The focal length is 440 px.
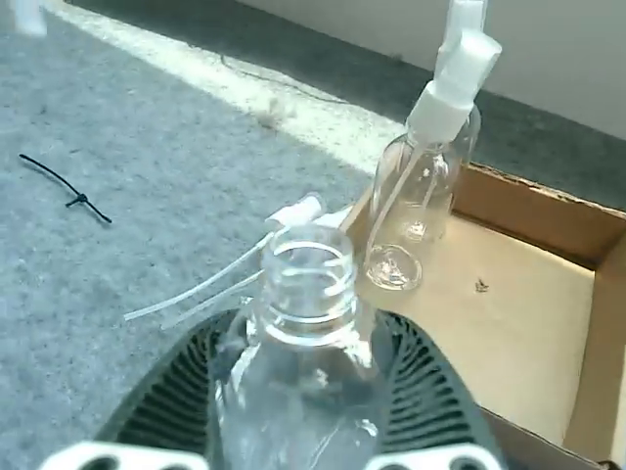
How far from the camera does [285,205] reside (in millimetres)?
316

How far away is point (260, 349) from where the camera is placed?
10.5 centimetres

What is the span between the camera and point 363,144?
369 mm

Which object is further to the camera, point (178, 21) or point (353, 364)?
point (178, 21)

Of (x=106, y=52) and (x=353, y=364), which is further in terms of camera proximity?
(x=106, y=52)

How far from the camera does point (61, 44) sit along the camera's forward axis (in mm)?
460

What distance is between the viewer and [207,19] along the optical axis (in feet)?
1.679

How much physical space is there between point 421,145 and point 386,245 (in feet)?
0.330

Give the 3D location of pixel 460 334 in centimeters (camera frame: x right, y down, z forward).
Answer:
(7.7, 5.6, 25.1)

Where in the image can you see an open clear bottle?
[307,324]

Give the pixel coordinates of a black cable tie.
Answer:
[82,199]

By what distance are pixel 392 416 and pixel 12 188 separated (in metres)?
0.336

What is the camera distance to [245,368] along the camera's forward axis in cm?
10.3

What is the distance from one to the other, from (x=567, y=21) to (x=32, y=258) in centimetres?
43.6

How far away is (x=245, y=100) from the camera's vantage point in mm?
405

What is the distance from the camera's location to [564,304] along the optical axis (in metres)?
0.268

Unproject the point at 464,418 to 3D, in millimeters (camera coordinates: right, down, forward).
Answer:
(26, 34, 83)

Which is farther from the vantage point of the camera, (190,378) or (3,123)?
(3,123)
